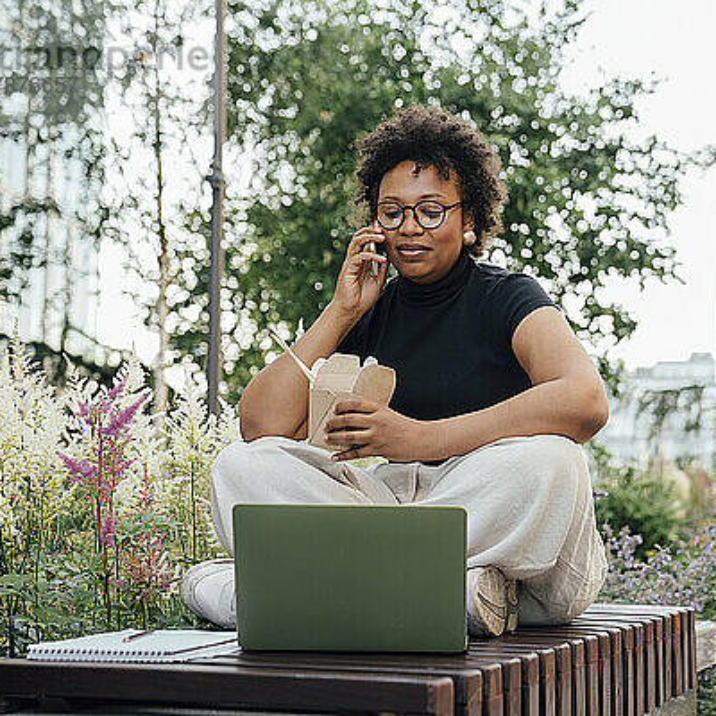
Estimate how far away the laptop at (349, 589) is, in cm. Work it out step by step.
Opposite edges: (235, 579), (466, 579)
Actual size: about 29.2 cm
Apparent size = 466 - 235 = 231 px
Focal length: about 1280 px
Distance = focal length * actual size / apparent size = 1280 * 29.2 / 231 = 161.8 cm
